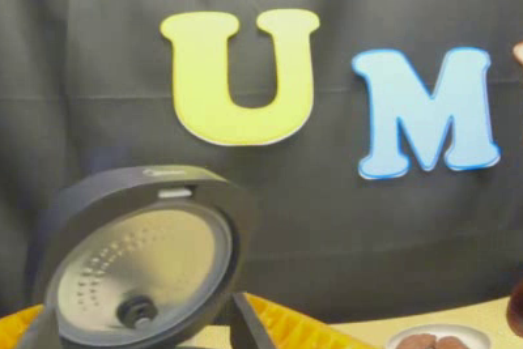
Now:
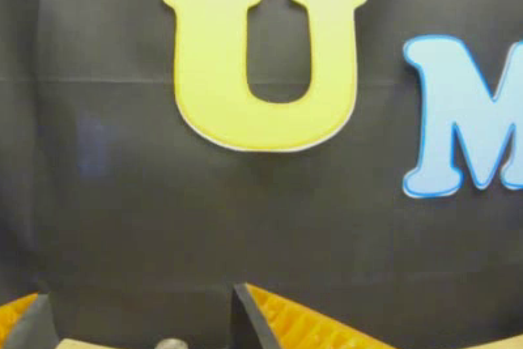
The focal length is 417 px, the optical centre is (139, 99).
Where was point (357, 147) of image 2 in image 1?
[320, 139]
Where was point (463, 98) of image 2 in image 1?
[405, 98]
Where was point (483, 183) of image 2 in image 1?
[429, 166]
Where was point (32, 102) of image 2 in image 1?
[63, 115]
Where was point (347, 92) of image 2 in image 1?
[306, 98]
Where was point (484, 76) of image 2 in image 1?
[422, 79]
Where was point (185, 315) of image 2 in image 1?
hidden
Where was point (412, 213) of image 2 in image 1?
[369, 192]
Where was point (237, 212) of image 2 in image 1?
[226, 193]
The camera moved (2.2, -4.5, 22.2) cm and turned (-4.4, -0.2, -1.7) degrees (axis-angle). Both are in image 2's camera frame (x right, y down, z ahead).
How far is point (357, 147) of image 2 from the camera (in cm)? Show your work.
Match in image 1: (320, 139)
Lens distortion: too large to triangulate
Depth by eye ~ 64.1 cm
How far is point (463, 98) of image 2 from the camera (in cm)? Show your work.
Match in image 1: (405, 98)
Lens distortion: too large to triangulate
Depth by eye ~ 60.0 cm
